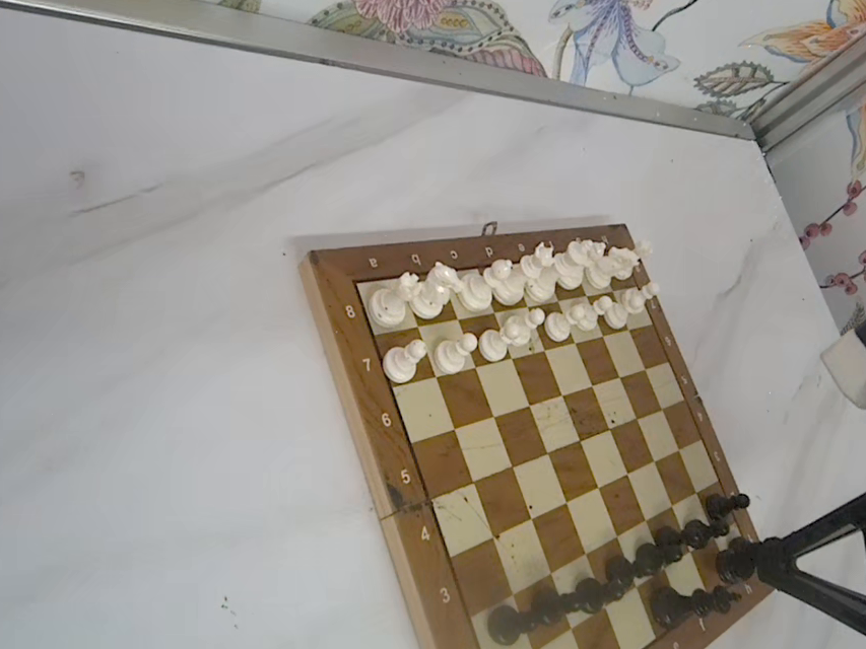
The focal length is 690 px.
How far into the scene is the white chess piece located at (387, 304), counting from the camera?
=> 0.322 m.
